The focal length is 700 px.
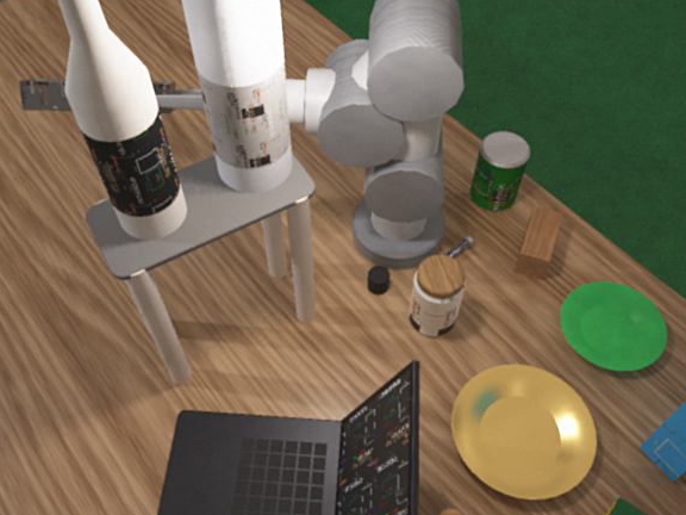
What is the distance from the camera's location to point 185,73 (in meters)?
1.336

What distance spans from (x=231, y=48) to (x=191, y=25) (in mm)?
42

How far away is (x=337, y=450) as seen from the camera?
89.8 cm

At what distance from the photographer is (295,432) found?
91.2cm

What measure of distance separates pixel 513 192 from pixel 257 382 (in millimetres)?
493

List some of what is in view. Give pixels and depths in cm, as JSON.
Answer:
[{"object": "jar", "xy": [436, 295], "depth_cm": 92.1}, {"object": "can", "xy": [499, 171], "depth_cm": 106.2}]

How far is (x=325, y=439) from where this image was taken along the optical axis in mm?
907

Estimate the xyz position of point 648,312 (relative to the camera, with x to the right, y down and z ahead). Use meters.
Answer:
(0.435, 0.080, 1.016)

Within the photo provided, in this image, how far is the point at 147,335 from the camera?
3.309ft

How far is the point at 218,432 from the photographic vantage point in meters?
0.911

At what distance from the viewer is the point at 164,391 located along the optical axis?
0.957 meters

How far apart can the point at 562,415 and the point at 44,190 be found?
88.6 centimetres

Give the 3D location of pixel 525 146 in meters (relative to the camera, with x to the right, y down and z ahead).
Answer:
(0.273, -0.166, 1.074)

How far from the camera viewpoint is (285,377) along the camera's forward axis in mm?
971
